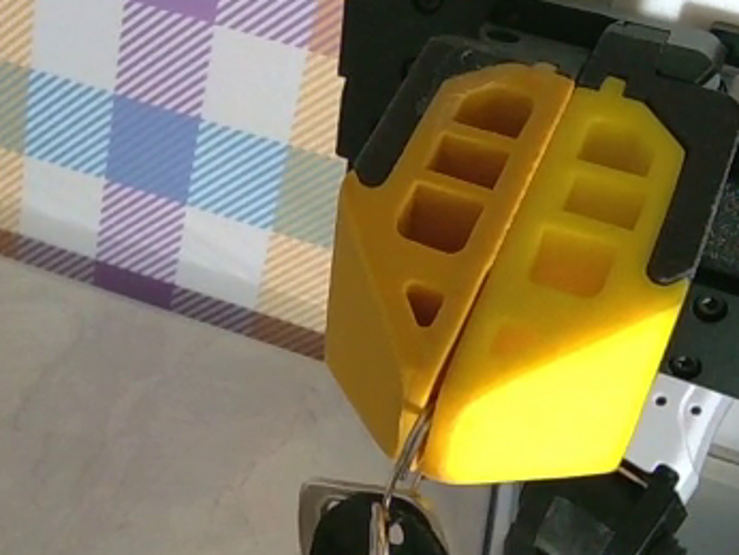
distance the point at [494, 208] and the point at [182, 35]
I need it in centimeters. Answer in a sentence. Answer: The real-world distance between the point at [494, 208] and the point at [182, 35] is approximately 70.8 cm.
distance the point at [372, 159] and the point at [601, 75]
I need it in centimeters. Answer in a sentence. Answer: The real-world distance between the point at [372, 159] and the point at [601, 75] is approximately 4.2 cm.
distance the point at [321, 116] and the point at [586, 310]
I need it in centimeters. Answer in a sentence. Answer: The real-world distance between the point at [321, 116] and the point at [586, 310] is approximately 67.9 cm.
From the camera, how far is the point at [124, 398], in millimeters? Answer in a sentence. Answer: From the viewpoint of this photo, the point at [124, 398] is 647 mm away.
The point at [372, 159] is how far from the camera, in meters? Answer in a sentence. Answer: The camera sees the point at [372, 159] at a depth of 0.124 m.
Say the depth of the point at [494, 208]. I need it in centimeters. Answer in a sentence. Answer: The distance between the lens and the point at [494, 208] is 11.6 cm.
